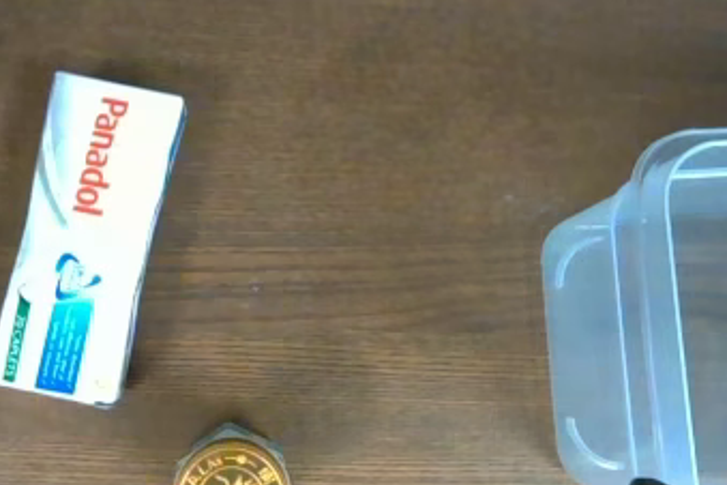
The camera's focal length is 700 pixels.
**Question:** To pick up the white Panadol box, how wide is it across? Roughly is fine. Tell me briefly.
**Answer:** To grasp the white Panadol box, the gripper must open about 5 cm.

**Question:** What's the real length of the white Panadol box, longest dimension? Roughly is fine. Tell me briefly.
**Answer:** The longest side of the white Panadol box is approximately 12 cm.

